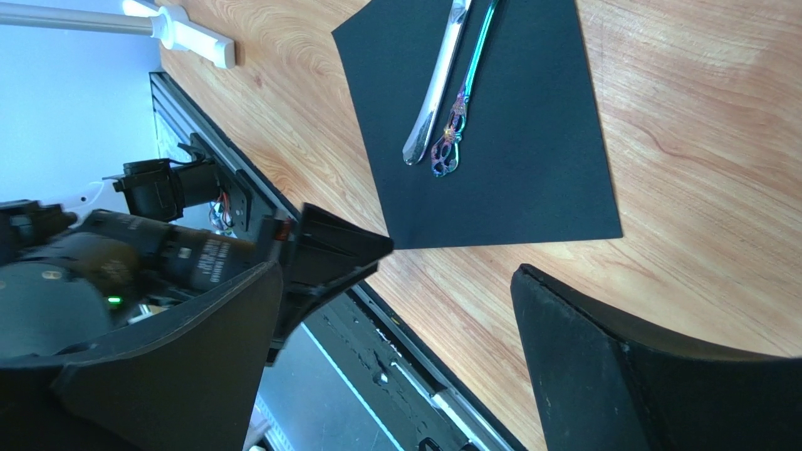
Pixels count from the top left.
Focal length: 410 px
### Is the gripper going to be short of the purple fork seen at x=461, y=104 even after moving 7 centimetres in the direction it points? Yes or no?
Yes

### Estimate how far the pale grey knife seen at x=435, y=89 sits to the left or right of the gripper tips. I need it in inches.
Right: 1.1 inches

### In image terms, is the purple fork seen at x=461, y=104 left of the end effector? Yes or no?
No

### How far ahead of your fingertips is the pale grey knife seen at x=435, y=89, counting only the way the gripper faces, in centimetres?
17.2 centimetres

